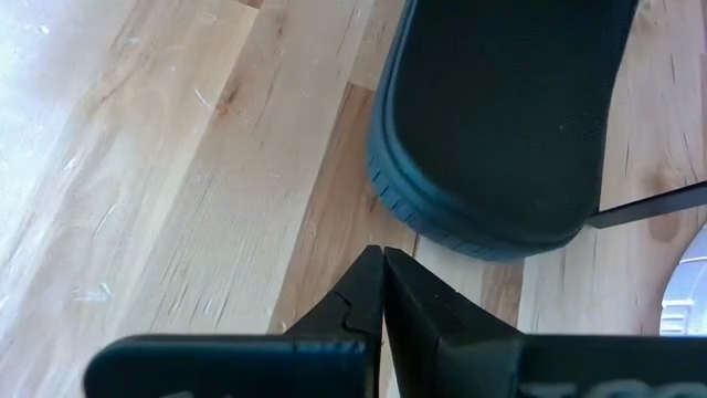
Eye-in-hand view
What distance separates pixel (368,217) from the camera?
5.3 in

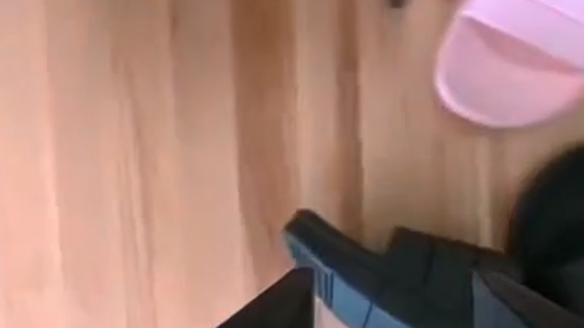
What distance separates pixel (268,50) from the camera?
15.2 in

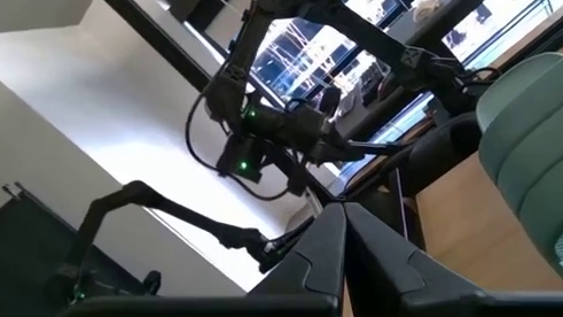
What distance separates pixel (368,46) from the camera?
27.1 in

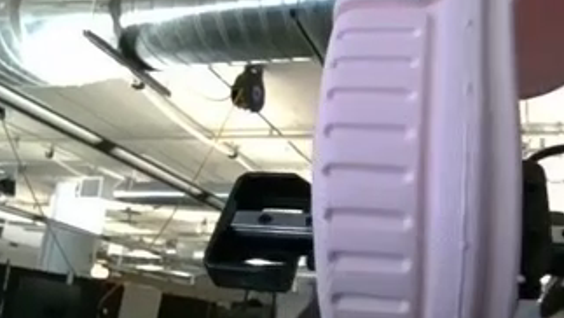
What distance separates pixel (458,268) from the camera?
2.6 in

